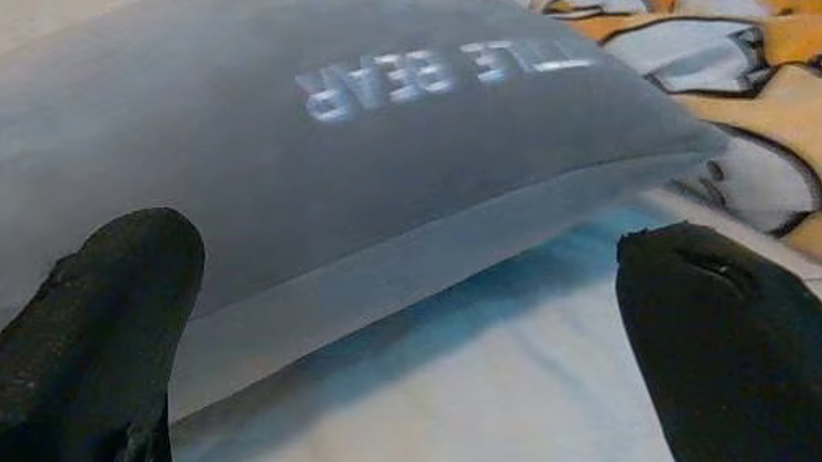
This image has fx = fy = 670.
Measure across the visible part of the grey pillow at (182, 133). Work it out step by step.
Real size ≈ 16.5 cm
Opposite edges: (128, 9), (284, 364)
Apparent size = sqrt((284 - 128)^2 + (364 - 9)^2) = 388 px
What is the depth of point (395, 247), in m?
0.267
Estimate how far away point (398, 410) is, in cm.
30.5
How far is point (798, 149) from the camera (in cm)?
33.2
